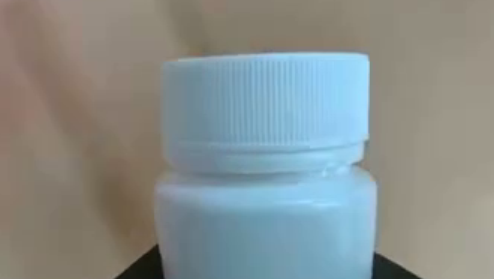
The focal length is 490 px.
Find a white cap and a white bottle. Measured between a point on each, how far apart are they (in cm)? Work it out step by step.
White cap: pixel (264, 111), depth ~ 7.1 cm
White bottle: pixel (267, 192), depth ~ 7.3 cm
Offset in the image plane ~ 1.2 cm
Depth offset = 7.3 - 7.1 = 0.2 cm
Distance = sqrt(offset in the image plane**2 + depth offset**2) = sqrt(1.2**2 + 0.2**2) = 1.2 cm
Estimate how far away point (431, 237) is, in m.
0.15
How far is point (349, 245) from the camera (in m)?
0.08
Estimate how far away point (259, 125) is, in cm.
7.1
